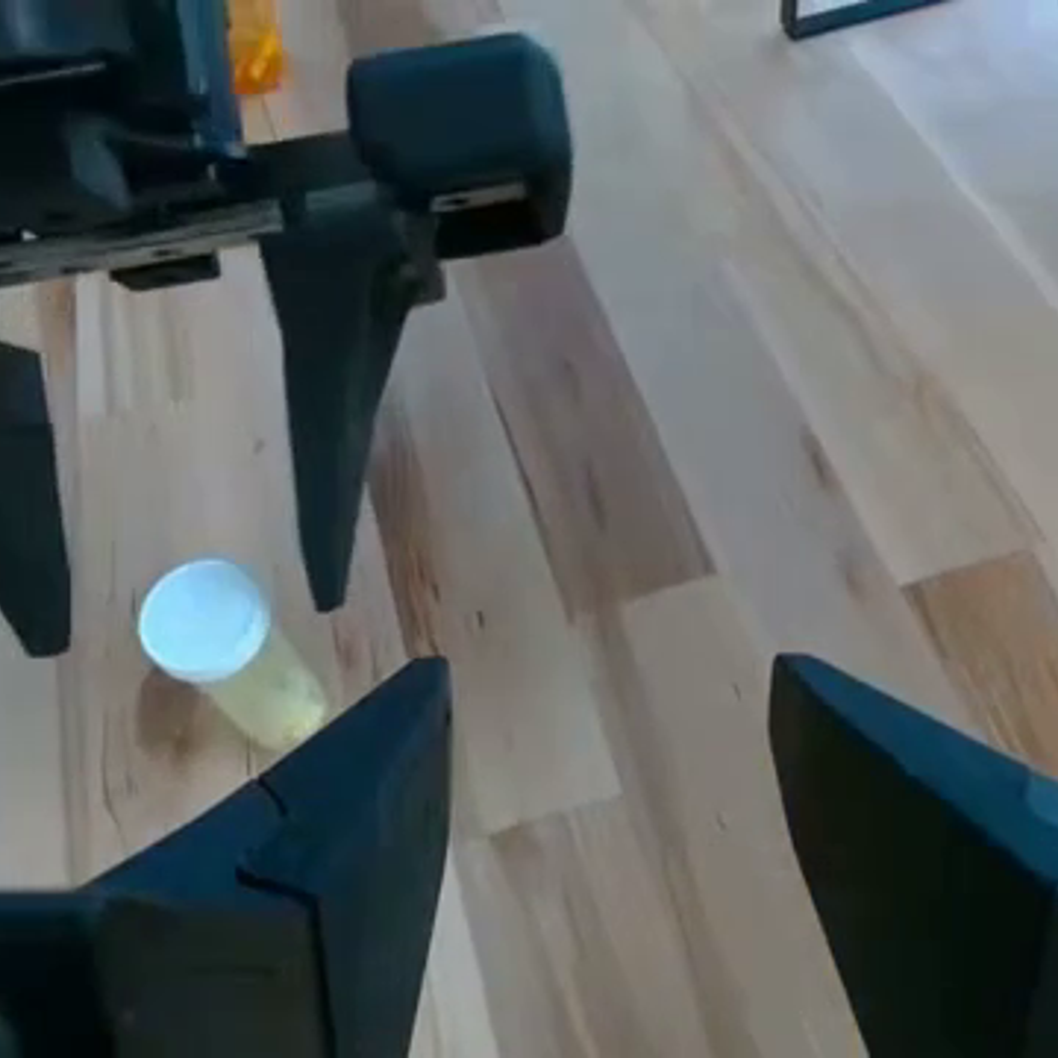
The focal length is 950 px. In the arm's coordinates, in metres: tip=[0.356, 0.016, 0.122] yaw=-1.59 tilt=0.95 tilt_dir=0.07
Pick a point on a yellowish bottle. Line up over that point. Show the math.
Yellowish bottle: at (213, 642)
Going straight down, the gripper lands at: (640, 925)
Error right in the picture ≈ -0.084 m
Error up in the picture ≈ 0.044 m
Picture right, in the arm's axes = (cos(yaw), sin(yaw)) = (cos(-1.59), sin(-1.59)) = (-0.019, -1.000)
Picture up, in the arm's axes = (-sin(yaw), cos(yaw)) = (1.000, -0.019)
Move = error right × picture right + error up × picture up = -0.084 × (-0.019, -1.000) + 0.044 × (1.000, -0.019) = (0.046, 0.083) m
Goal = tip + move = (0.356, 0.016) + (0.046, 0.083) = (0.402, 0.099) m
Length of the move = √(0.046² + 0.083²) = 0.095 m
Lined up before moving (within 0.02 m)? 0.095 ≥ 0.02, so no
